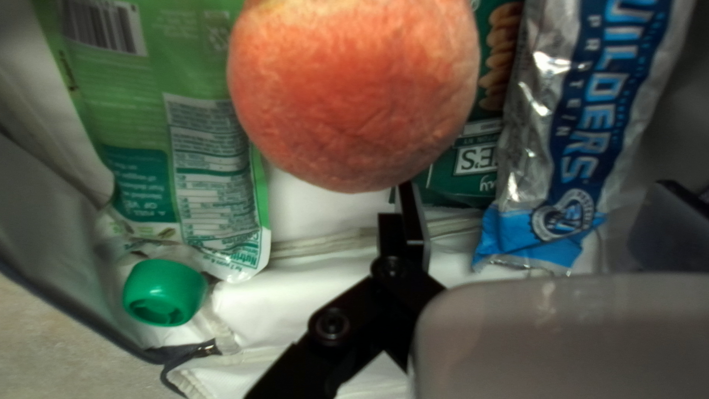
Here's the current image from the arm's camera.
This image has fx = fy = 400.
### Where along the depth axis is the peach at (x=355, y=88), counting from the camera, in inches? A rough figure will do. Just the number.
4

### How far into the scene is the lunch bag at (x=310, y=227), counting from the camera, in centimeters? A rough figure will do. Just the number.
20

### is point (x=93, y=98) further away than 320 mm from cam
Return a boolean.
false

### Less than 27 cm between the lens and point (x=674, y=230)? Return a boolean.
true

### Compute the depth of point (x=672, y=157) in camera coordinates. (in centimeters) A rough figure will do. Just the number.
14

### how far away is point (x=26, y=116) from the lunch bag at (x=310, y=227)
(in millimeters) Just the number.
125

